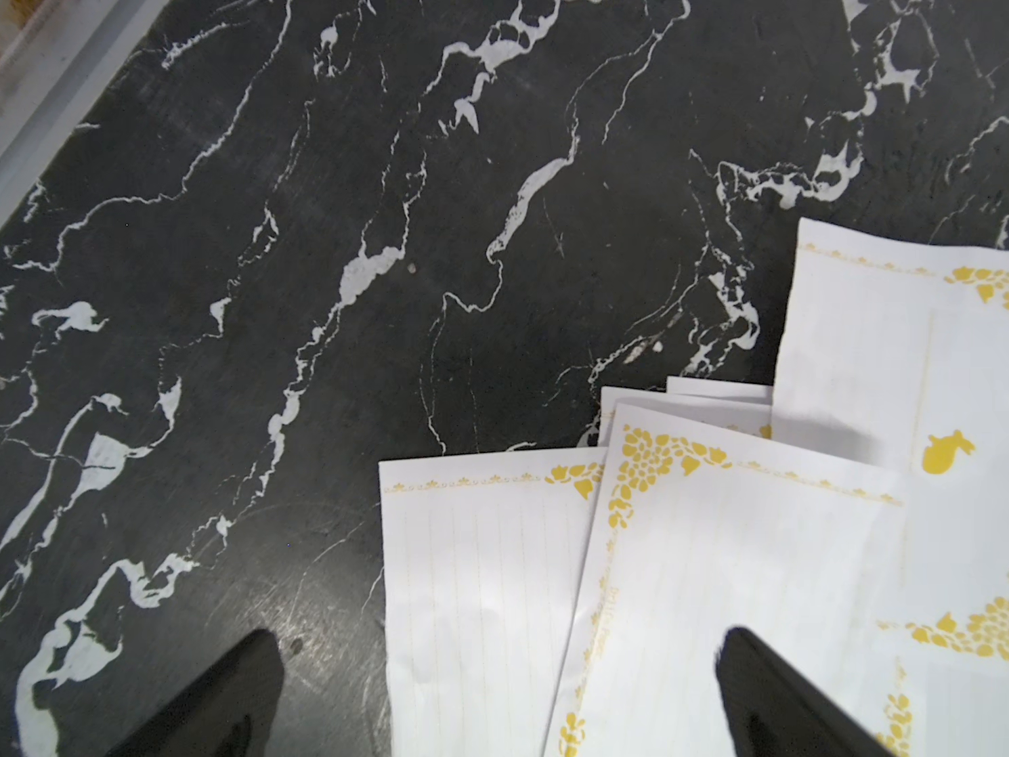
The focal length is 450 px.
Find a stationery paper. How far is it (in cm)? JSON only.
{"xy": [485, 517], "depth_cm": 16.5}
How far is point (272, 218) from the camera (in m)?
0.164
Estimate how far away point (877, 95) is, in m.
0.188
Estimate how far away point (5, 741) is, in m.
0.150
